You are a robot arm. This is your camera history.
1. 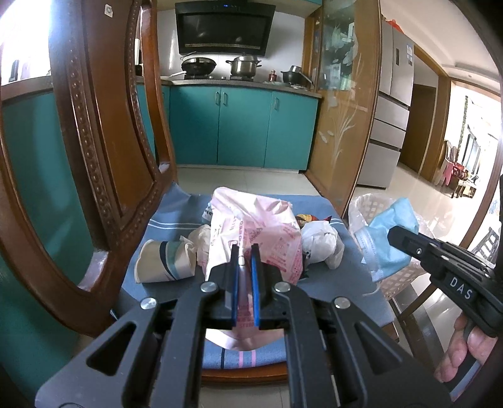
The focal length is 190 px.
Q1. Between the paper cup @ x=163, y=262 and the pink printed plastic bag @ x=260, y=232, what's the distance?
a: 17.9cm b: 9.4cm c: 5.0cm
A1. a

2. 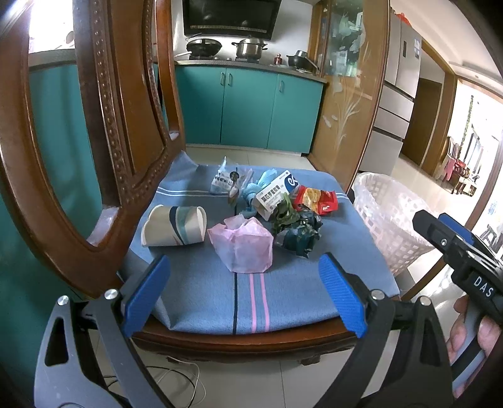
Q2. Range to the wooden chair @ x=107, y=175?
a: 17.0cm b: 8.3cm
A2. a

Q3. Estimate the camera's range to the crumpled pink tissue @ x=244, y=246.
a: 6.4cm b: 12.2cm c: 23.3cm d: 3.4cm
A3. c

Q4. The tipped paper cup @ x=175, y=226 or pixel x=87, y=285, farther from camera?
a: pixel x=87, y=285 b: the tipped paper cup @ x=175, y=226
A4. b

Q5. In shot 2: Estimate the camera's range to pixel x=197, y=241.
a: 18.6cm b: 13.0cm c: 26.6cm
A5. c

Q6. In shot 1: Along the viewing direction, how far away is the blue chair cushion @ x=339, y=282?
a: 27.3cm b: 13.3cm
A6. a

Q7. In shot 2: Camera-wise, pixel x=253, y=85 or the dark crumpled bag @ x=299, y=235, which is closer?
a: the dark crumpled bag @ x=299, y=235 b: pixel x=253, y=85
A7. a

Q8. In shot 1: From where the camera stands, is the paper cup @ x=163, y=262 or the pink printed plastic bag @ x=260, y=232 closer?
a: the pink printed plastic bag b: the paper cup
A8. a

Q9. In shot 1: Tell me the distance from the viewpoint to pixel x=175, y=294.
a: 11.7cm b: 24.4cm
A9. b

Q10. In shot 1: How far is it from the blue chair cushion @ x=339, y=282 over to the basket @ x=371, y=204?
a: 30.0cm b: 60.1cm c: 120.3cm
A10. a

